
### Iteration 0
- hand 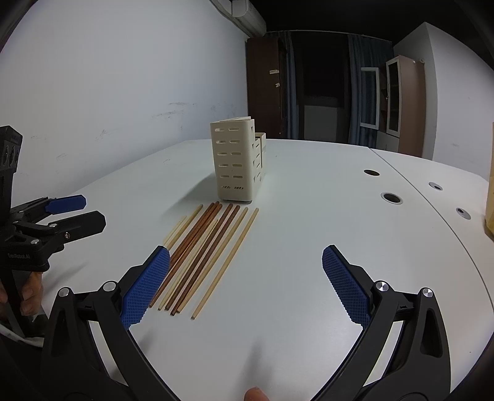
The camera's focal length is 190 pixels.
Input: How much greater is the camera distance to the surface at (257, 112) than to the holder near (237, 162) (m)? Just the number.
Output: 2.07
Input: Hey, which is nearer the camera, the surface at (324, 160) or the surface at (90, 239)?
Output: surface at (90, 239)
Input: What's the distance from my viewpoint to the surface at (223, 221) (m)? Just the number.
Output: 0.34

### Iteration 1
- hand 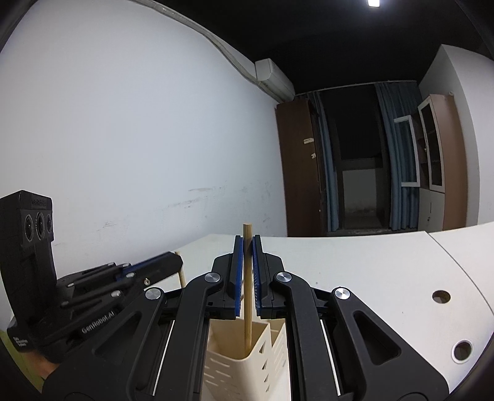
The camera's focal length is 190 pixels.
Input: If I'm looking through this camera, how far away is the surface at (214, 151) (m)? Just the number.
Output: 1.31
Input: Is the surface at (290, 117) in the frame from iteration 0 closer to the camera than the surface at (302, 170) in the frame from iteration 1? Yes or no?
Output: No.
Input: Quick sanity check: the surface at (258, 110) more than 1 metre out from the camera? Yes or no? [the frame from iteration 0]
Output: Yes.
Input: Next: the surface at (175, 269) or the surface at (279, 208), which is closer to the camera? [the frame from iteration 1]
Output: surface at (175, 269)
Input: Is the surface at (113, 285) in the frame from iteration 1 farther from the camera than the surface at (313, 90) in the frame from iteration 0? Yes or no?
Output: No.
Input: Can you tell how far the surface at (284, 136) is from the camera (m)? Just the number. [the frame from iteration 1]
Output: 2.32
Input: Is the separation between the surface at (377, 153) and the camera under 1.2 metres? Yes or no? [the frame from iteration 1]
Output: No.
